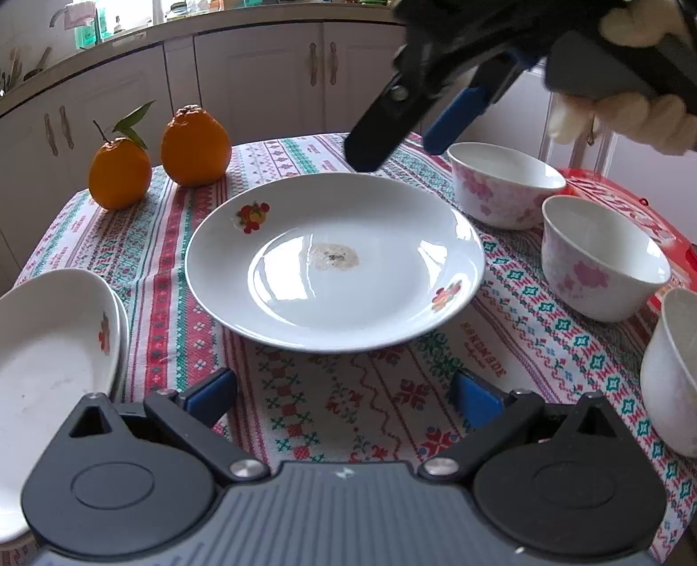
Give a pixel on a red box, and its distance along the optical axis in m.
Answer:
(614, 204), 0.365 m

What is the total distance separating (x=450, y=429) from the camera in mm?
132

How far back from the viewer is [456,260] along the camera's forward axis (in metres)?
0.195

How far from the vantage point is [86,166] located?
706mm

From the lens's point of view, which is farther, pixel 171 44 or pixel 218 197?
pixel 171 44

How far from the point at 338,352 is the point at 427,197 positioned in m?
0.154

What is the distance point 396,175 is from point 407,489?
335 millimetres

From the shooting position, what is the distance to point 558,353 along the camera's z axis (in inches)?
6.29

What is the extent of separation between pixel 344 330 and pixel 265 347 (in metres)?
0.043

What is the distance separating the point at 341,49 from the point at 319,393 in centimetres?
102.4

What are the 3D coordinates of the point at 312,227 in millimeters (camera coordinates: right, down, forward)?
(-27, -42, 249)

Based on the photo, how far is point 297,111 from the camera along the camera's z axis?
91.4 cm

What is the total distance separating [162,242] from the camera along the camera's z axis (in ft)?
0.808

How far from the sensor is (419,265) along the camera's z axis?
21.4cm

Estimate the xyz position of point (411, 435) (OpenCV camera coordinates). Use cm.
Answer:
(2.8, 6.6, 13.1)

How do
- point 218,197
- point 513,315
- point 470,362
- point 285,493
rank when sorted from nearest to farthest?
point 285,493, point 470,362, point 513,315, point 218,197

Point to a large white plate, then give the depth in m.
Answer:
(335, 270), 0.215 m

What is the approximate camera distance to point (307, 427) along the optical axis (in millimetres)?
134

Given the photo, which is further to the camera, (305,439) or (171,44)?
(171,44)
